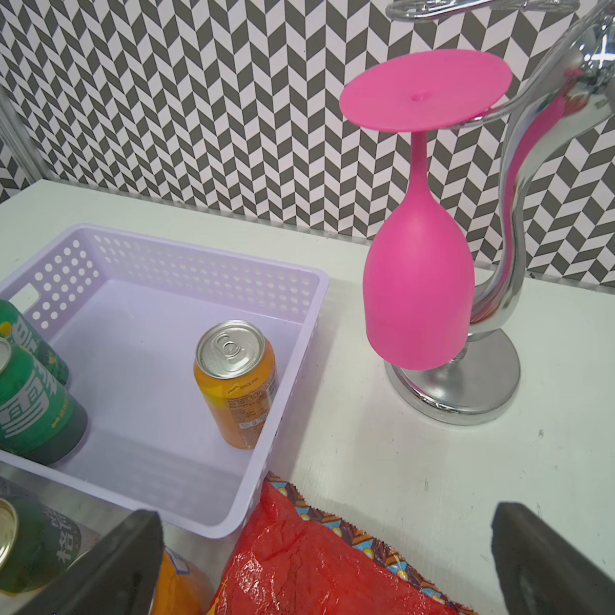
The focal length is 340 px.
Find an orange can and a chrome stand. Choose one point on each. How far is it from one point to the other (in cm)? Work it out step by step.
Orange can: at (233, 355), depth ≈ 27.2 cm
Chrome stand: at (462, 393), depth ≈ 35.0 cm
Gap in the image plane ≈ 22.1 cm
Depth gap = 35.0 - 27.2 = 7.8 cm
Straight-line distance = sqrt(gap in the image plane^2 + depth gap^2) = sqrt(22.1^2 + 7.8^2) = 23.4 cm
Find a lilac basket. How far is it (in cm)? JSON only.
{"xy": [121, 295], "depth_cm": 44.9}
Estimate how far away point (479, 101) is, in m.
0.14
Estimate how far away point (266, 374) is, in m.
0.28
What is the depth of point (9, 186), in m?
0.68
